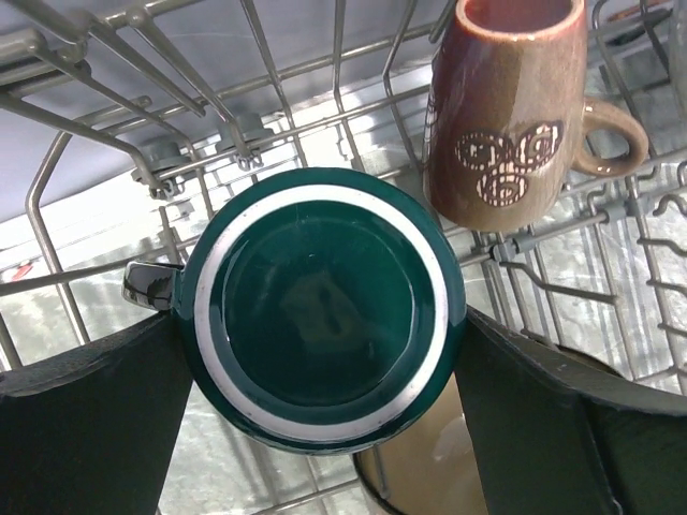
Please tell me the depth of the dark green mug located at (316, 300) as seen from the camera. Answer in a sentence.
From the lens, the dark green mug located at (316, 300) is about 13.0 centimeters away.
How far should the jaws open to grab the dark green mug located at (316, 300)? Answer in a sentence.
From the image, the width of the dark green mug located at (316, 300) is estimated at 8.5 centimeters.
